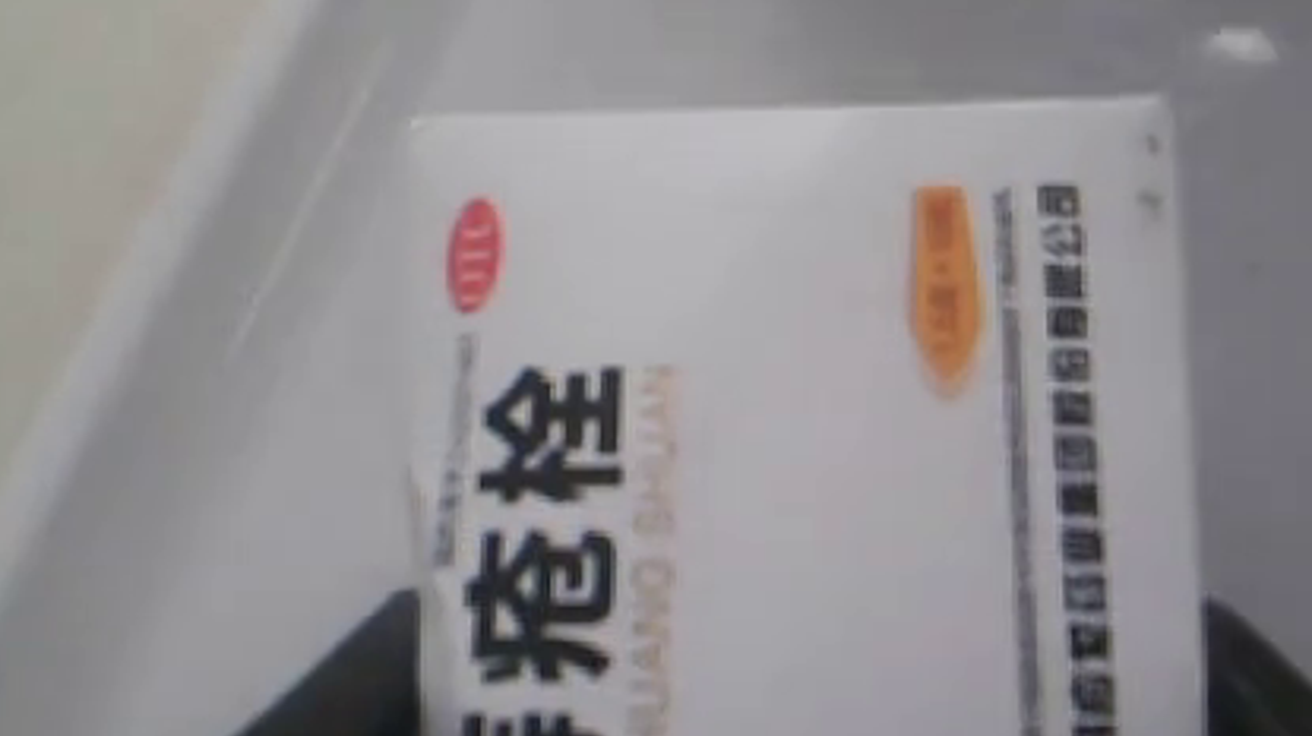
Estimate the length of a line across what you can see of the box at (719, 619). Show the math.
Real size ≈ 4.7 cm
Edges: (428, 625), (1196, 610)
Apparent size = √((1196 − 428)² + (625 − 610)²) = 768 px
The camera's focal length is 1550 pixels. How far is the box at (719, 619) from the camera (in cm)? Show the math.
Depth = focal length × real size / apparent size = 1550 × 4.7 / 768 = 9.5 cm
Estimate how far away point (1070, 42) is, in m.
0.189
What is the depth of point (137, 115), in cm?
19.8
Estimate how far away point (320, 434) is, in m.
0.174
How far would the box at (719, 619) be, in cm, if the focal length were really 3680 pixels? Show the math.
Depth = focal length × real size / apparent size = 3680 × 4.7 / 768 = 22.5 cm
